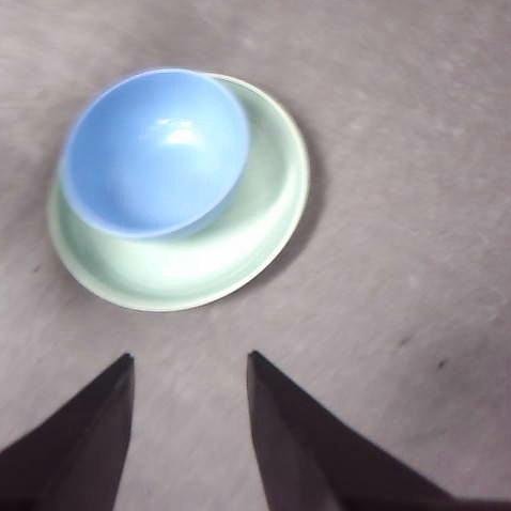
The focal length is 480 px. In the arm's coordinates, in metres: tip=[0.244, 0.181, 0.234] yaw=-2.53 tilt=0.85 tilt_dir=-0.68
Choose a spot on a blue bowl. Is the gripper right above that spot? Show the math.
Blue bowl: at (154, 157)
Where the gripper would land: (282, 434)
Offset right in the picture ≈ -0.085 m
Offset up in the picture ≈ 0.210 m
Picture right, in the arm's axes = (cos(yaw), sin(yaw)) = (cos(-2.53), sin(-2.53)) = (-0.819, -0.574)
Picture up, in the arm's axes = (-sin(yaw), cos(yaw)) = (0.574, -0.819)
Move = offset right × picture right + offset up × picture up = -0.085 × (-0.819, -0.574) + 0.210 × (0.574, -0.819) = (0.190, -0.123) m
New position = tip + move = (0.244, 0.181) + (0.190, -0.123) = (0.434, 0.058) m
Length of the move = √(0.190² + (-0.123)²) = 0.226 m
Lined up (within 0.02 m)? 0.226 ≥ 0.02, so no
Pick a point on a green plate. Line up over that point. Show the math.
Green plate: at (185, 273)
Where the gripper would land: (282, 434)
Offset right in the picture ≈ -0.061 m
Offset up in the picture ≈ 0.111 m
Picture right, in the arm's axes = (cos(yaw), sin(yaw)) = (cos(-2.53), sin(-2.53)) = (-0.819, -0.574)
Picture up, in the arm's axes = (-sin(yaw), cos(yaw)) = (0.574, -0.819)
Move = offset right × picture right + offset up × picture up = -0.061 × (-0.819, -0.574) + 0.111 × (0.574, -0.819) = (0.114, -0.056) m
New position = tip + move = (0.244, 0.181) + (0.114, -0.056) = (0.358, 0.125) m
Length of the move = √(0.114² + (-0.056)²) = 0.127 m
Lined up already (within 0.02 m)? 0.127 ≥ 0.02, so no
